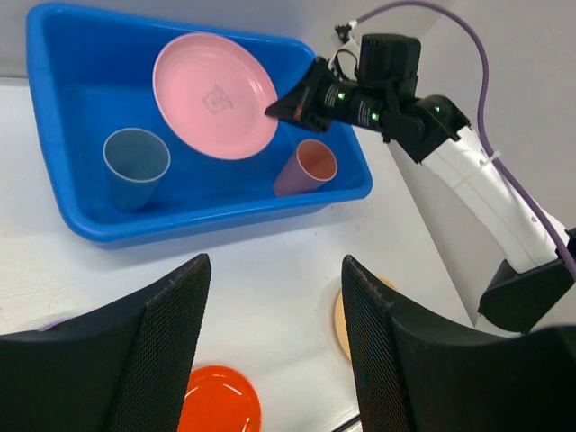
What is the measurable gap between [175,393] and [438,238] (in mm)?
931

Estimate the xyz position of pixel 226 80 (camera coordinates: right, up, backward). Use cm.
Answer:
(-9.9, 22.3, -56.6)

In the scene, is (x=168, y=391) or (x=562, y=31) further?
(x=562, y=31)

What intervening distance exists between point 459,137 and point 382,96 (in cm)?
11.0

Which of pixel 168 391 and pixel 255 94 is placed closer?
pixel 168 391

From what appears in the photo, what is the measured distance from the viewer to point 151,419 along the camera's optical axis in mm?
86

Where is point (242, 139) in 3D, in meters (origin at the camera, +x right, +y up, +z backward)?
(-0.072, 0.126, -0.557)

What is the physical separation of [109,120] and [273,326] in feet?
1.54

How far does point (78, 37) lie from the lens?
0.54 meters

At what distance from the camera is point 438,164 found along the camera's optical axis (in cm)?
42.8

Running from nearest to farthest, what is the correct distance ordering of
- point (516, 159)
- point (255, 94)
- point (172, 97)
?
point (172, 97)
point (255, 94)
point (516, 159)

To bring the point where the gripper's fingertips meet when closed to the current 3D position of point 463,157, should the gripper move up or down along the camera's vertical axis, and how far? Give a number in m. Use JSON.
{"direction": "up", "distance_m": 0.088}

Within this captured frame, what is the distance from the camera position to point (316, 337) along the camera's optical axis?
647 millimetres

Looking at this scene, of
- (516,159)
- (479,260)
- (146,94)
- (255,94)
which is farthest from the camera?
(479,260)

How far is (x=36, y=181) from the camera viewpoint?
21.05 inches

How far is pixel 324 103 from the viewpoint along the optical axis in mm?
507

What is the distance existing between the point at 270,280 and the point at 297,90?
332mm

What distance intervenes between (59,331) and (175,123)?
0.46m

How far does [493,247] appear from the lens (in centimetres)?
81.6

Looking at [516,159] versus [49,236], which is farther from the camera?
[516,159]

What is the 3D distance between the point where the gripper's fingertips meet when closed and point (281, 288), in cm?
51.7

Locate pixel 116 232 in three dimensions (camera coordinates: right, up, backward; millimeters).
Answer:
(-203, -16, -417)

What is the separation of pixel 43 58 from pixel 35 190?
0.19 metres

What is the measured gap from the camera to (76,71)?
1.936ft

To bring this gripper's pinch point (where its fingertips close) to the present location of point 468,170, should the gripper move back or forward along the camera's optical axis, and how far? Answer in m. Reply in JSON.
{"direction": "forward", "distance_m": 0.262}

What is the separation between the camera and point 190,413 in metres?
0.50

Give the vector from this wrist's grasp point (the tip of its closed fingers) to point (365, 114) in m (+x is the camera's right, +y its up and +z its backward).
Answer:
(0.110, 0.157, -0.322)
